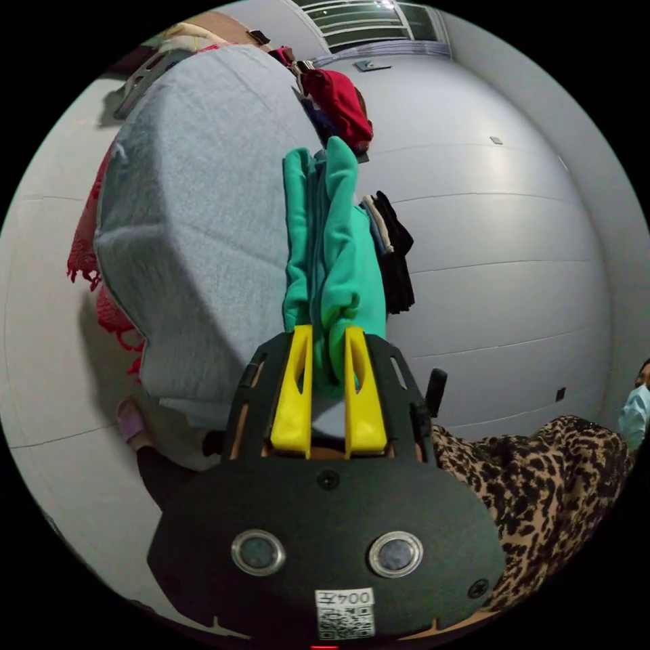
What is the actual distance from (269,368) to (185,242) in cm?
8.1

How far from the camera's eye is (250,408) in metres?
0.070

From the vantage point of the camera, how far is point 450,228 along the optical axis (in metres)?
0.966

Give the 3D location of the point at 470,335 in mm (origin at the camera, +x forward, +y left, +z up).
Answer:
(985, -878, -17)

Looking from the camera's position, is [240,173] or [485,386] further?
[485,386]

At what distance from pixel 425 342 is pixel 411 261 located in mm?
511

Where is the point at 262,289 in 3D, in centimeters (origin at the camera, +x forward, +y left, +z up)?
(13.7, 5.0, 3.3)

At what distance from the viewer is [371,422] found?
6.7 cm

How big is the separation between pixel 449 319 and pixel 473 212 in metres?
0.758

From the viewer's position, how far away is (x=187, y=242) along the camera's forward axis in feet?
0.258

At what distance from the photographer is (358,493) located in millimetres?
42

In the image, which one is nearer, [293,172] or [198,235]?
[198,235]

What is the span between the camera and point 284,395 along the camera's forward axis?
77mm

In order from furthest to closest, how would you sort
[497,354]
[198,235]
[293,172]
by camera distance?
[497,354]
[293,172]
[198,235]

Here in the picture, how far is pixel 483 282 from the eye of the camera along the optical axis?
0.930m

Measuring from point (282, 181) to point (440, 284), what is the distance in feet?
3.712

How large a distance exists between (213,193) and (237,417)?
5.20 inches

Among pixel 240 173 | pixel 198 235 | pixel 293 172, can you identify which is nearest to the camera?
pixel 198 235

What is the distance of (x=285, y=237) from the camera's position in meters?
0.175

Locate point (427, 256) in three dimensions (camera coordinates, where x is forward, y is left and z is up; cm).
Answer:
(103.8, -61.5, 46.9)

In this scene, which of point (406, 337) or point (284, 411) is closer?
point (284, 411)

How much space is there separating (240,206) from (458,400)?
4.619 ft

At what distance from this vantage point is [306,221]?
18.1 cm
